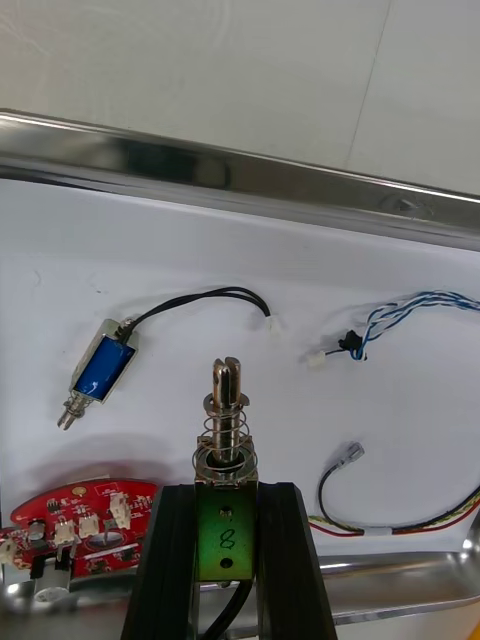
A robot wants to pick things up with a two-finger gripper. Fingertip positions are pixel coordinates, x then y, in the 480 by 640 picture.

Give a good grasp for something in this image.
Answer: [[46, 553], [72, 583]]

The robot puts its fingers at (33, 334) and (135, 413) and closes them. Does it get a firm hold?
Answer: Yes

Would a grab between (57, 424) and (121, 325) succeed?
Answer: No

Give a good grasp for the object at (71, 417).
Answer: [[69, 296], [148, 404]]

